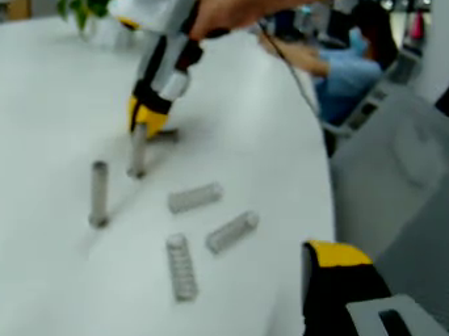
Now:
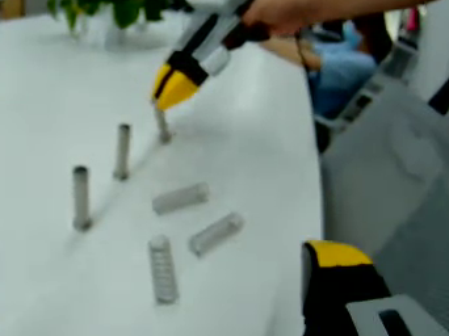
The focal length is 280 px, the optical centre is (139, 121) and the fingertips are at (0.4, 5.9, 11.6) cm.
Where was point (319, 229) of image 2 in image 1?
[331, 227]
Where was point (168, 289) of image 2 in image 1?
[187, 286]
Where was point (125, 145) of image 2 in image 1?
[141, 142]
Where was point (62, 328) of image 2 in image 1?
[77, 327]
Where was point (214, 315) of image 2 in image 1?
[232, 312]
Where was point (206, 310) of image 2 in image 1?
[224, 307]
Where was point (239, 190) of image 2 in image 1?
[252, 190]
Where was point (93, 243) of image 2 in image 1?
[109, 240]
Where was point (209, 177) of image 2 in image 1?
[222, 177]
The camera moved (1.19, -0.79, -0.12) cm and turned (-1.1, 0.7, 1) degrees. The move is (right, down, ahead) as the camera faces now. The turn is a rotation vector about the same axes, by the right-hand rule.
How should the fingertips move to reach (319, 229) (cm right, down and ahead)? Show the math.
In image 1: (331, 227)
Lens distortion: too large to triangulate
Depth by eye: about 22.2 cm
Right of the camera: about 17.9 cm
Down from the camera: about 10.8 cm
From the fingertips = (right, down, depth) - fingertips = (17.9, 10.8, 22.2) - (0.4, 5.9, 11.6) = (17.5, 4.9, 10.6) cm
Is that point where the fingertips would close? no
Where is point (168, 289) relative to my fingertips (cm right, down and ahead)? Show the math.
In image 1: (187, 286)
Lens distortion: too large to triangulate
Depth by eye: about 16.9 cm
Right of the camera: about 2.0 cm
Down from the camera: about 11.8 cm
From the fingertips = (right, down, depth) - fingertips = (2.0, 11.8, 16.9) - (0.4, 5.9, 11.6) = (1.6, 5.9, 5.3) cm
Is that point where the fingertips would close? no
